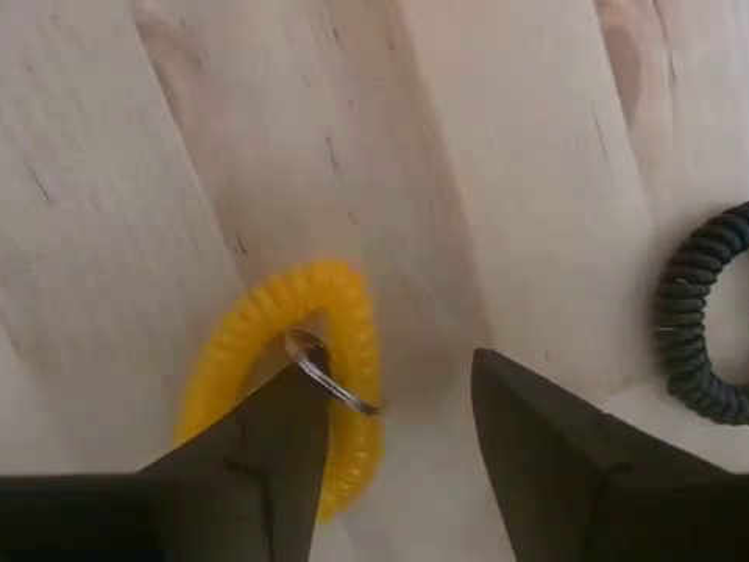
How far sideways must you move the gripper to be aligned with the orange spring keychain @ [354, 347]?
Left by 1 cm

